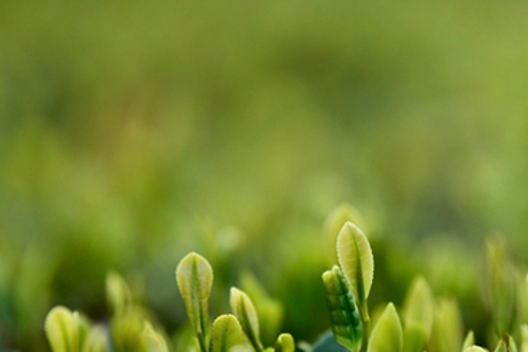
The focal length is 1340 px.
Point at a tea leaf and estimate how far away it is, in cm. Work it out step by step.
Pixel: (195, 289)
Endpoints: (192, 252), (202, 346)
Size in pixels = √((202 - 192)² + (346 - 252)²) = 95 px
Physical size ≈ 2.3 cm
Depth = focal length × physical size / size in pixels = 1340 × 2.3 / 95 = 32.4 cm
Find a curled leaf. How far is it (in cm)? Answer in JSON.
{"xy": [342, 309], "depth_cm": 32.2}
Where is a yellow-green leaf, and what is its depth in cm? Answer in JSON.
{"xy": [65, 344], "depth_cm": 33.4}
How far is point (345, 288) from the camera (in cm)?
32.1
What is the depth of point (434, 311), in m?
0.37
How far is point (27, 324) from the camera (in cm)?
42.0
